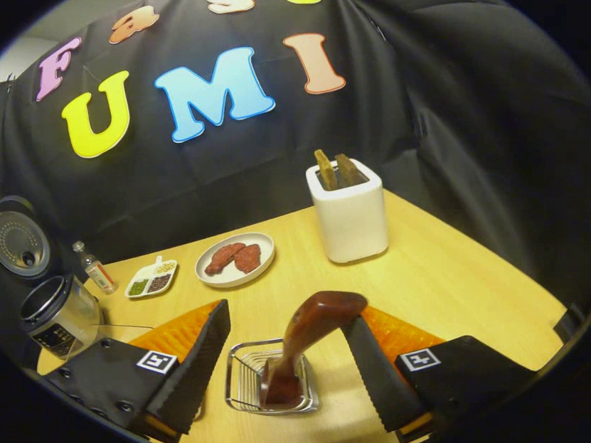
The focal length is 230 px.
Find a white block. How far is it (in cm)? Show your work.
Location: (348, 212)
Edge pixels: (318, 217), (382, 200)
Apparent span = sqrt((382 - 318)^2 + (217 - 200)^2) = 66 px
Physical span: about 11.0 cm
Depth = focal length * physical span / apparent span = 230 * 11.0 / 66 = 38.3 cm
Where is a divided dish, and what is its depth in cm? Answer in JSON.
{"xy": [151, 278], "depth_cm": 52.8}
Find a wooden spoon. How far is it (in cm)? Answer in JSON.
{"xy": [300, 345], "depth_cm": 11.8}
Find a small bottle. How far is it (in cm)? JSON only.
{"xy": [96, 276], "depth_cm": 46.8}
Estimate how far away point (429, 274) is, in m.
0.305
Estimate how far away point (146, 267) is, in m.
0.594
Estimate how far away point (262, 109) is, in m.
0.709
